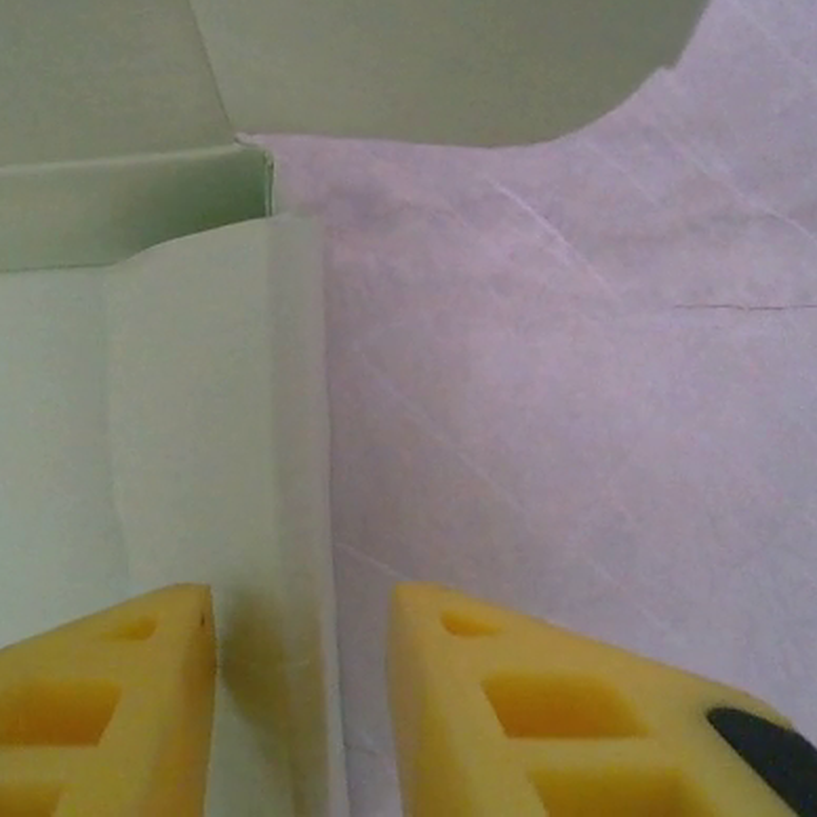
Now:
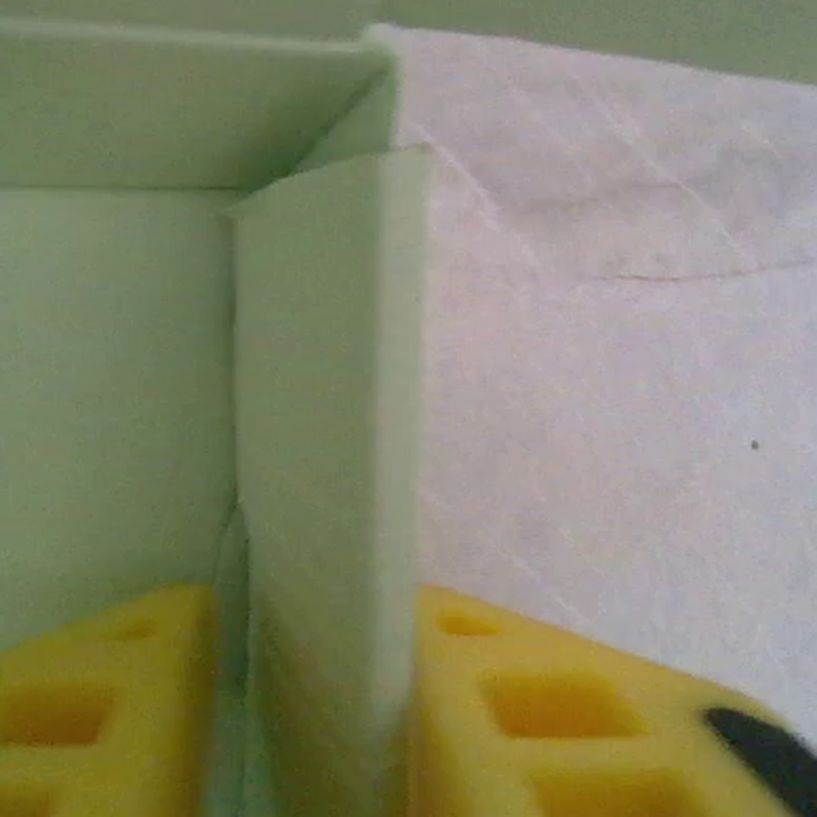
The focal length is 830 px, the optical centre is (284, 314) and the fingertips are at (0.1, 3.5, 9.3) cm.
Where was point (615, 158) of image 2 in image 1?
[700, 195]
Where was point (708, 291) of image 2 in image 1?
out of view
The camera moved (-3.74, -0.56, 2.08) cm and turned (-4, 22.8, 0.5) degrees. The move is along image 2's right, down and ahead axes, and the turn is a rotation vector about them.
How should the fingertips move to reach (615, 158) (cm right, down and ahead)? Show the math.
Match in image 1: (700, 195)
Lens distortion: small
Corrected for the turn = (700, 195) rotated by (4, -22.8, -0.5) degrees = (341, 148)
Parallax in x = 341 − 615 = -274 px
Pixels from centre = 341 − 284 = 57 px
Depth = (focal length × move right − pixels from centre × move ahead) / parallax = (830 × (-3.74) − 57 × 2.08) / (-274) = (-3104.2 − 118.56) / (-274) = -3222.76 / (-274) = 11.8 cm
Right of the camera = (x − centre x) × depth / focal length = (615 − 284) × 11.8 / 830 = 4.7 cm
Down from the camera = (y − centre y) × depth / focal length = (158 − 314) × 11.8 / 830 = -2.2 cm
Offset = (right, down, depth) − fingertips = (4.7, -2.2, 11.8) − (0.1, 3.5, 9.3) = (4.6, -5.7, 2.5) cm
Would the fingertips close on that exact spot? no
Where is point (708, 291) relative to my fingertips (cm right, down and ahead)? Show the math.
Match in image 1: out of view, so can't triangulate
Depth by eye ≈ 12.3 cm
Right of the camera = (x − centre x) × depth / focal length = (708 − 284) × 12.3 / 830 = 6.3 cm
Down from the camera = (y − centre y) × depth / focal length = (291 − 314) × 12.3 / 830 = -0.3 cm
Offset = (right, down, depth) − fingertips = (6.3, -0.3, 12.3) − (0.1, 3.5, 9.3) = (6.2, -3.8, 3.0) cm
Would the fingertips close on that exact spot? no
